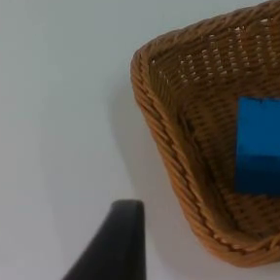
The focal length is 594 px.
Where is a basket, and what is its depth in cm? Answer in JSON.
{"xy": [166, 122], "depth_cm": 40.8}
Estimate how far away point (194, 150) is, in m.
0.449
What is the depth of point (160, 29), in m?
0.554
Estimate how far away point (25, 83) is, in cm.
52.2
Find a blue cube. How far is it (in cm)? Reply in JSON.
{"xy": [274, 145], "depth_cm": 39.2}
